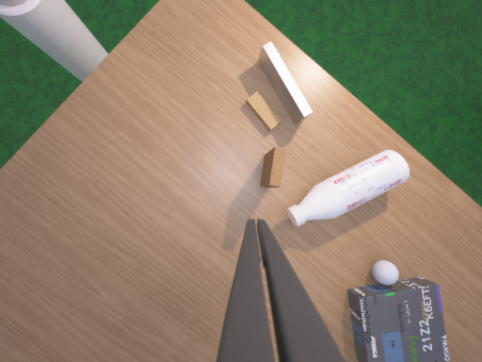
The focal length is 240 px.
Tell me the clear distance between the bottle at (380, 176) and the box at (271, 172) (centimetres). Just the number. 3.8
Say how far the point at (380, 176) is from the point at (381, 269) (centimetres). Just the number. 14.2
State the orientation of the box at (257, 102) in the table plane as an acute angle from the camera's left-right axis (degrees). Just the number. 50
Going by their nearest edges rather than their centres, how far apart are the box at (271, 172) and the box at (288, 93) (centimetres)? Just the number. 6.2
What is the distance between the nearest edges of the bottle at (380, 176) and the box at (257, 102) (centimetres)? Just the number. 10.7
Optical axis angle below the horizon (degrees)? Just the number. 84
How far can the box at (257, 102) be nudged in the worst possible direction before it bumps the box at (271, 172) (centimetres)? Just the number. 3.8
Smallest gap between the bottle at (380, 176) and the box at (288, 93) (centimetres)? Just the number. 9.6
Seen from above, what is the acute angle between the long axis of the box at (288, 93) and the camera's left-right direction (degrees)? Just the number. 59
